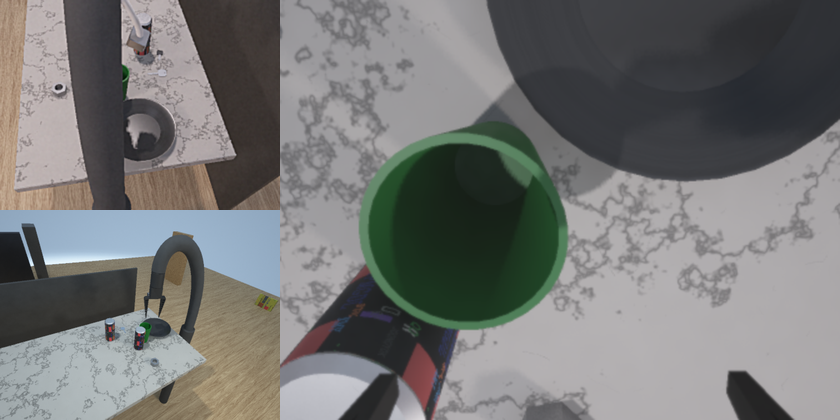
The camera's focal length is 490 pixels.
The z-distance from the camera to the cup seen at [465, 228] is 228 millimeters.
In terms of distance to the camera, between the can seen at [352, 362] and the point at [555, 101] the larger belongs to the point at [555, 101].
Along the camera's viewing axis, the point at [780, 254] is 280 millimeters out.
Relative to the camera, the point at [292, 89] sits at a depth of 244 millimeters.
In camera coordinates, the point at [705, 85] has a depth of 247 millimeters.
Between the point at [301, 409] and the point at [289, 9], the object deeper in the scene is the point at [289, 9].
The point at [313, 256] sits 271 millimeters from the camera.
